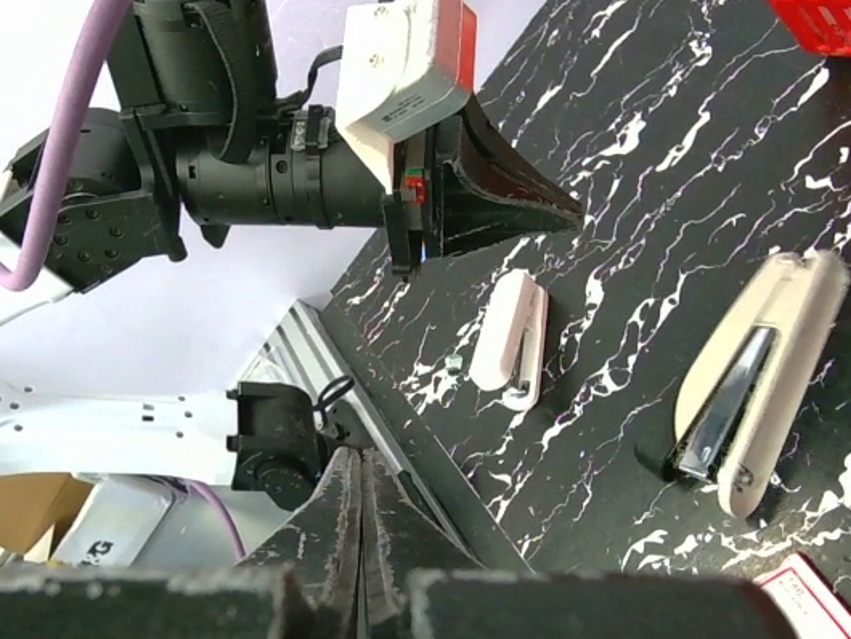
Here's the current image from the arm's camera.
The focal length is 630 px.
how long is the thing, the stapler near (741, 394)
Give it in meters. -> 0.139 m.
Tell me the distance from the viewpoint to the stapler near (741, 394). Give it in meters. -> 0.340 m.
